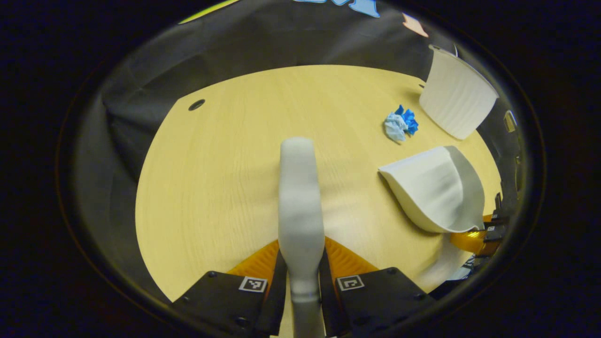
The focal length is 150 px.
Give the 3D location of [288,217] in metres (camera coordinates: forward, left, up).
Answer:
(0.112, 0.009, -0.042)

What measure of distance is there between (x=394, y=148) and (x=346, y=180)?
0.404 ft

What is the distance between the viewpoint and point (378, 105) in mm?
287

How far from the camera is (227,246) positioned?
15.2 centimetres

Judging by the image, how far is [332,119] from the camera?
0.258 meters

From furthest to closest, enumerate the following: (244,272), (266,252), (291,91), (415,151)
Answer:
(291,91) > (415,151) > (266,252) > (244,272)

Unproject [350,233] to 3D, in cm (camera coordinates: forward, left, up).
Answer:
(16.3, -6.2, -8.9)

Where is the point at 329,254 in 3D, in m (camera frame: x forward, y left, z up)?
(0.105, -0.025, -0.080)

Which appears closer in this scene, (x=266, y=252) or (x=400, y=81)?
(x=266, y=252)

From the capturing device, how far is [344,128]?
247 mm

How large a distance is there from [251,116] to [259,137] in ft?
0.241

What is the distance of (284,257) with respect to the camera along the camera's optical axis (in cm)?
10.1

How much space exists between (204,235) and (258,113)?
26.5 centimetres

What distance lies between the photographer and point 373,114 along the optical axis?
10.58 inches

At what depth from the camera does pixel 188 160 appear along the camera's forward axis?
0.716ft

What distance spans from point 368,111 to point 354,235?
27.2 centimetres

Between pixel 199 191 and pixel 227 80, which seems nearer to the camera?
pixel 199 191

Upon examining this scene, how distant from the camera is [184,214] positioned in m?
0.170

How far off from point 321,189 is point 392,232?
12.2 cm

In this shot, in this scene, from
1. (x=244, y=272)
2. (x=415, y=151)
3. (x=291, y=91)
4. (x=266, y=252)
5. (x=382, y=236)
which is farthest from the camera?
(x=291, y=91)

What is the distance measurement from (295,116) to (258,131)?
0.077 m

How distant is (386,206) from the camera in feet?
0.581

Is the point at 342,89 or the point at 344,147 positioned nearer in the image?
the point at 344,147
